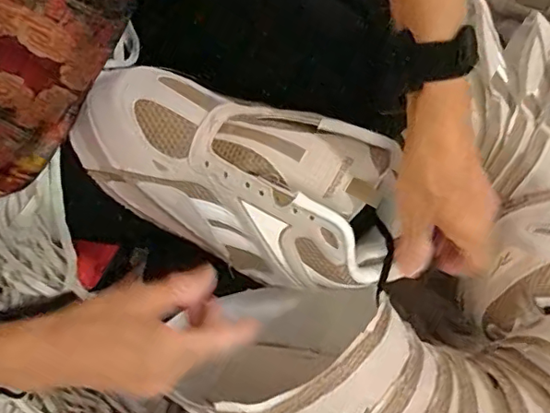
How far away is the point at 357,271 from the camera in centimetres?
38.4

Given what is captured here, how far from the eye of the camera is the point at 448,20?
28.6 cm

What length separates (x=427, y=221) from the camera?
342 millimetres

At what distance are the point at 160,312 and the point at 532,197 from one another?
30.5 cm

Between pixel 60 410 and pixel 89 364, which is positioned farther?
pixel 60 410

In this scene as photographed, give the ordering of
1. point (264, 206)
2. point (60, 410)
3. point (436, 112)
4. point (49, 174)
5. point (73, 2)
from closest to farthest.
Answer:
point (73, 2) < point (436, 112) < point (264, 206) < point (49, 174) < point (60, 410)

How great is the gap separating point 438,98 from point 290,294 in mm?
242

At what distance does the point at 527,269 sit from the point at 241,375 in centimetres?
24.3

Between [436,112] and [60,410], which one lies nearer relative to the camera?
[436,112]

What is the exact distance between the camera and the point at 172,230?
0.416 metres

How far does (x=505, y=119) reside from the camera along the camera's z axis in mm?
456

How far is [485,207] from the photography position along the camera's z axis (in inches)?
13.59

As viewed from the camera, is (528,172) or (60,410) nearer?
(528,172)

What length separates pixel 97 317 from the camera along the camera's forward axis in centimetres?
32.9

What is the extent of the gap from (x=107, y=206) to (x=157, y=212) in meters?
0.105

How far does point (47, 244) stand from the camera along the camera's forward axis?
457 mm

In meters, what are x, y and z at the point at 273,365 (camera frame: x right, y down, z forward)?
(-0.001, 0.135, 0.458)

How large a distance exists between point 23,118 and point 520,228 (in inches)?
13.95

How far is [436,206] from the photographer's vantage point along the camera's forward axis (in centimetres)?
33.2

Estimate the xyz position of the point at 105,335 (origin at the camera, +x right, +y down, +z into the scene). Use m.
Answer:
(-0.101, 0.077, 0.324)

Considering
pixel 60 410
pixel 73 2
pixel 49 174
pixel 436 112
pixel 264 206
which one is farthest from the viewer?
pixel 60 410

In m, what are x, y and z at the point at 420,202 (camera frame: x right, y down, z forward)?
(0.092, -0.003, 0.336)

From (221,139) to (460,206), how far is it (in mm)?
165
